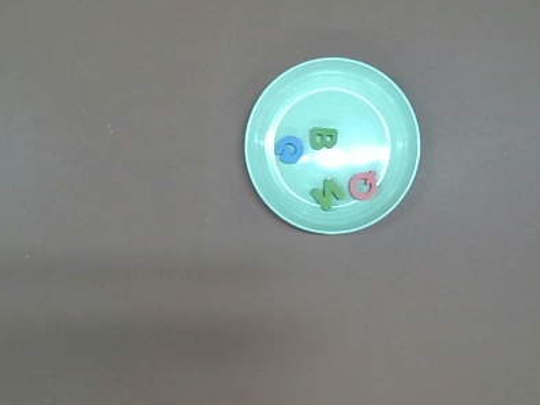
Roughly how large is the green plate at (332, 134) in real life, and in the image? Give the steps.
Physical size ≈ 19.9 cm
Opposite edges: (332, 57), (332, 233)
Size in pixels = 233 - 57 = 176 px
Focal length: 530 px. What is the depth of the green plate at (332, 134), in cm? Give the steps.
Distance = focal length * physical size / size in pixels = 530 * 19.9 / 176 = 59.9 cm
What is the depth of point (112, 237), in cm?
63.4
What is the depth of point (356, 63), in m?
0.593
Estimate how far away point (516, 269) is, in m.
0.626
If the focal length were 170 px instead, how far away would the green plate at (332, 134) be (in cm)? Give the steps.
Distance = focal length * physical size / size in pixels = 170 * 19.9 / 176 = 19.2 cm
